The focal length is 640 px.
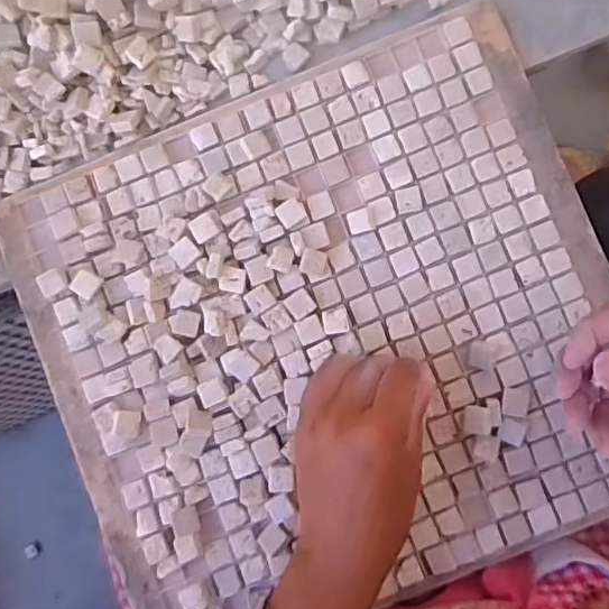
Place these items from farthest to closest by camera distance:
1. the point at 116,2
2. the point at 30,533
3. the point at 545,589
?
the point at 30,533 > the point at 116,2 > the point at 545,589

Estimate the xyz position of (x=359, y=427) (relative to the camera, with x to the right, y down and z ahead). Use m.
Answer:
(0.028, 0.061, 0.329)

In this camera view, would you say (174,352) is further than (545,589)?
Yes

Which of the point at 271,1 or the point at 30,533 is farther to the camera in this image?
the point at 30,533

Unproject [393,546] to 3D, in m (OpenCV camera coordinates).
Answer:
(0.046, 0.122, 0.336)

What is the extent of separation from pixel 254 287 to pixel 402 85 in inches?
6.22

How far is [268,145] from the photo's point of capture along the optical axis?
40.9cm

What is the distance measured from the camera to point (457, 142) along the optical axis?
15.32 inches

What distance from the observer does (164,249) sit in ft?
1.38

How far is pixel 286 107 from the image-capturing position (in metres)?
0.41

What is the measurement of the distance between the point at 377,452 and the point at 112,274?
212mm

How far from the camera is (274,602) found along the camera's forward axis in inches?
13.86

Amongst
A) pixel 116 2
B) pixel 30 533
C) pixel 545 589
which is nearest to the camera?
pixel 545 589

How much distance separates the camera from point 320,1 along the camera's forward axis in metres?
0.40

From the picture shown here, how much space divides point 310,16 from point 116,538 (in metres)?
0.35

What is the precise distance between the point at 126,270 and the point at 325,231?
13.1cm

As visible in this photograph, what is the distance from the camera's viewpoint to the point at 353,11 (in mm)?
400

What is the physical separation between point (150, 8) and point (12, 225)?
0.555ft

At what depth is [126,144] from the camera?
16.87 inches

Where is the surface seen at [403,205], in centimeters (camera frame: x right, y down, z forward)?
(6.2, -6.2, 39.6)

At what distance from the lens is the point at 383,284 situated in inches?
15.71

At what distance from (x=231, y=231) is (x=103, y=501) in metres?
0.19
